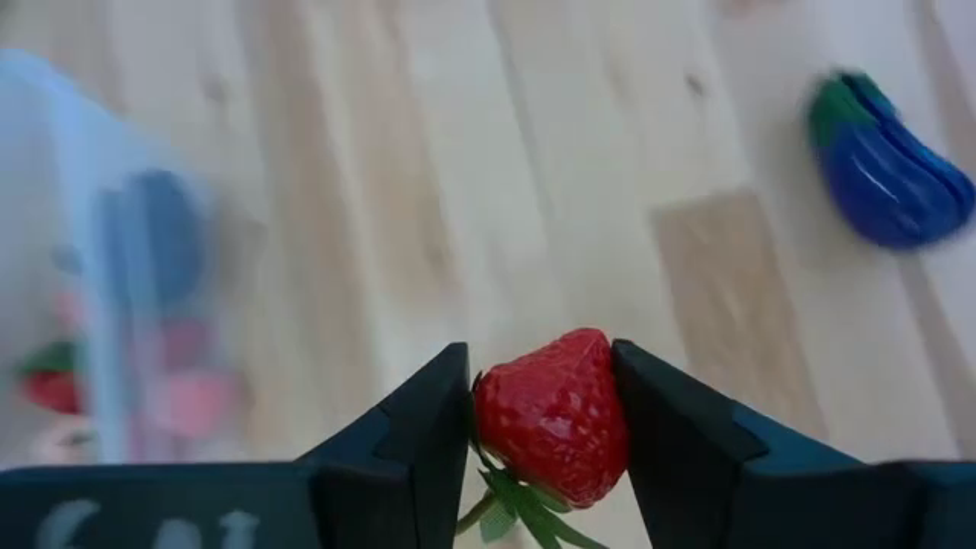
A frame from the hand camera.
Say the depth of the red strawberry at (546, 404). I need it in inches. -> 3.3 in.
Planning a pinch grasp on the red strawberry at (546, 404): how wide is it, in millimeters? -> 26 mm.
